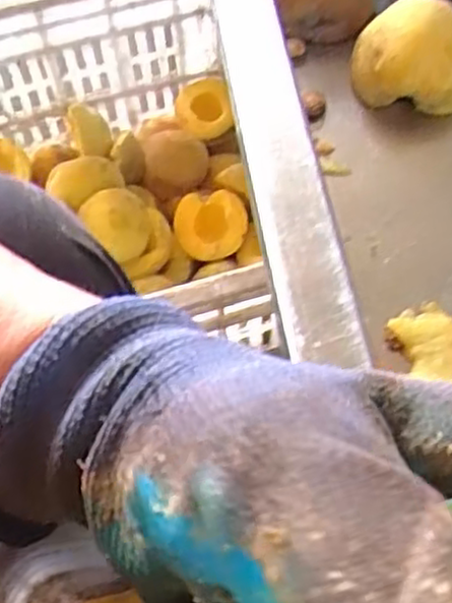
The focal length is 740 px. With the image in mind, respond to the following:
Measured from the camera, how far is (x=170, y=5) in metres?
0.675

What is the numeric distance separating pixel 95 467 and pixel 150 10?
1.997ft

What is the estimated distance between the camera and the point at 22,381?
0.156 meters

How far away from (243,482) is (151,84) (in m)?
0.697

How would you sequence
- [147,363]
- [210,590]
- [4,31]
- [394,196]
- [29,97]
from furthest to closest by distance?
1. [29,97]
2. [4,31]
3. [394,196]
4. [147,363]
5. [210,590]

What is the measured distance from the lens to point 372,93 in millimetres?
362

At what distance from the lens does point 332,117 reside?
366 mm

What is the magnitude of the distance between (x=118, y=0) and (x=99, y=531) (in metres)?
0.600

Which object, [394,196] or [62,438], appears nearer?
[62,438]

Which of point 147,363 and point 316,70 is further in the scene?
point 316,70

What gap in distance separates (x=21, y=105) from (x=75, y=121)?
0.056 m

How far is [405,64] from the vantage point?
13.66 inches

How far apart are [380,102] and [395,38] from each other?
3.1 cm

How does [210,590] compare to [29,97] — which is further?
[29,97]

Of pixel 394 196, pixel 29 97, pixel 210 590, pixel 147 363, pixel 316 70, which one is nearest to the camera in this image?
pixel 210 590

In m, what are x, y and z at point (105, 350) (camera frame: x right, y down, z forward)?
(-0.026, 0.010, 0.159)

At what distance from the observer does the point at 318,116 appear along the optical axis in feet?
1.200

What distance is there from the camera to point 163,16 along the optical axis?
682mm

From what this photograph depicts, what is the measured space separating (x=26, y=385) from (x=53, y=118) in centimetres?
62.8

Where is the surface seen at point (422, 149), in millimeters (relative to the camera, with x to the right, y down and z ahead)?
(96, -74, 358)

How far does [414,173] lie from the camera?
13.69 inches

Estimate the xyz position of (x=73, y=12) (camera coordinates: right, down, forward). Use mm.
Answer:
(-136, -257, 650)

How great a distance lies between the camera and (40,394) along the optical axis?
15.6cm
